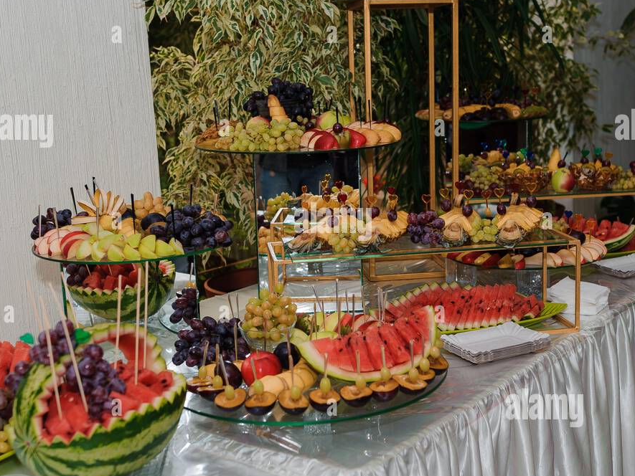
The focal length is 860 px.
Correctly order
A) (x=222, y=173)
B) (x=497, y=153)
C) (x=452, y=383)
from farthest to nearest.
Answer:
1. (x=222, y=173)
2. (x=497, y=153)
3. (x=452, y=383)

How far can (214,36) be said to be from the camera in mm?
3522

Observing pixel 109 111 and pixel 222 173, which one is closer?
pixel 109 111

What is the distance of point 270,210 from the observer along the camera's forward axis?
233 centimetres

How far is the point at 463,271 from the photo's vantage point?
8.17 ft

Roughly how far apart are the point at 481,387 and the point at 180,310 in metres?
0.80

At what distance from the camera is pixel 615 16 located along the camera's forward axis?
556cm

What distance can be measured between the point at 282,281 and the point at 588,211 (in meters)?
3.94

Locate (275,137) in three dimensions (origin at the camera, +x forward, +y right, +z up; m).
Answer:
(2.31, -0.11, 0.27)

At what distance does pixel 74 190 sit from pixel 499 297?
4.47 ft

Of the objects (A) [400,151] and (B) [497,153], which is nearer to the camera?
(B) [497,153]

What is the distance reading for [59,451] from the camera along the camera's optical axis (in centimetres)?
127

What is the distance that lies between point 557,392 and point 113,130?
5.30ft

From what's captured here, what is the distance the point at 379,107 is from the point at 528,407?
2.41m

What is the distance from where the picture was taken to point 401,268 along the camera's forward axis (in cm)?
286

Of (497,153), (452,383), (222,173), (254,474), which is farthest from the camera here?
(222,173)

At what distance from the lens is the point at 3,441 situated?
1433 mm

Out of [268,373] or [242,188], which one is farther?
[242,188]

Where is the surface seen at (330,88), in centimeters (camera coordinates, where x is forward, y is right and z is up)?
(374, 6, 65)

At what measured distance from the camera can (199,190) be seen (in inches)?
148

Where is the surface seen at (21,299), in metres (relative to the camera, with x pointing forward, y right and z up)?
(2.57, -0.88, -0.18)

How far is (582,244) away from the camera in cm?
265

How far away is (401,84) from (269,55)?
69 centimetres
